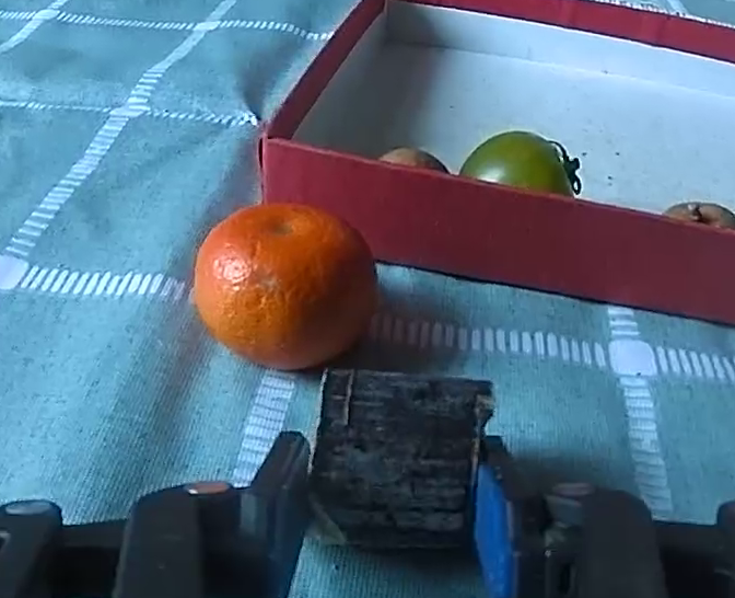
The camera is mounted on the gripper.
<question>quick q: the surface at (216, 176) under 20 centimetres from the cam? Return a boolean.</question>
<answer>False</answer>
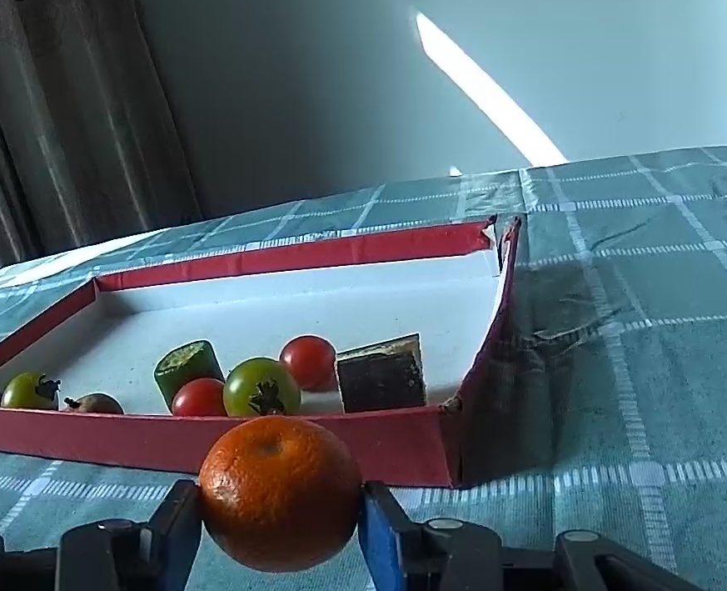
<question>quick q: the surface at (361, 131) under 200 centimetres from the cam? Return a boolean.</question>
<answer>True</answer>
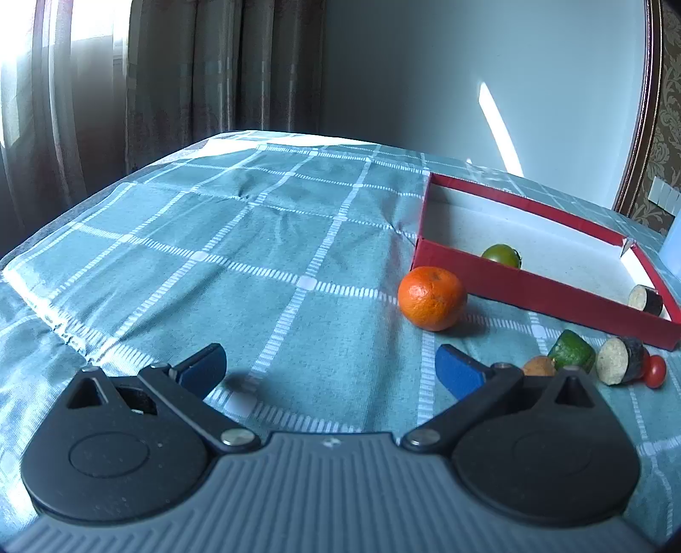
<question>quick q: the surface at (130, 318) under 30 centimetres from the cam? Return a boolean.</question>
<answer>True</answer>
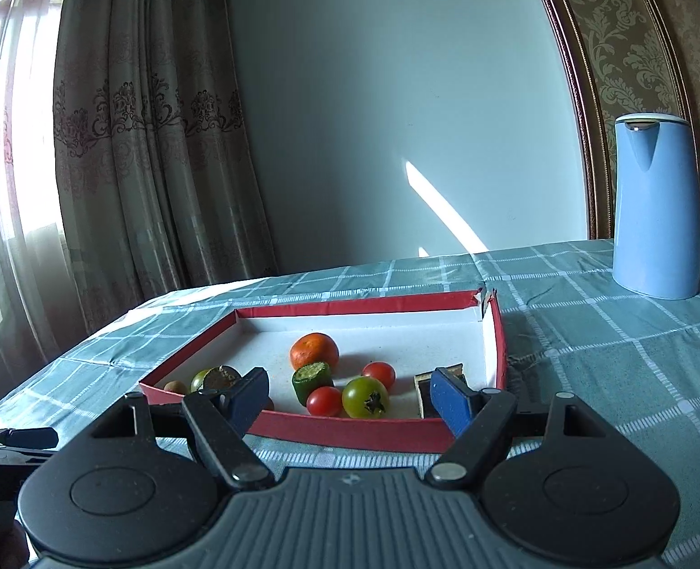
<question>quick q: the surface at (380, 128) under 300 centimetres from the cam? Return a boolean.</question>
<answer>True</answer>
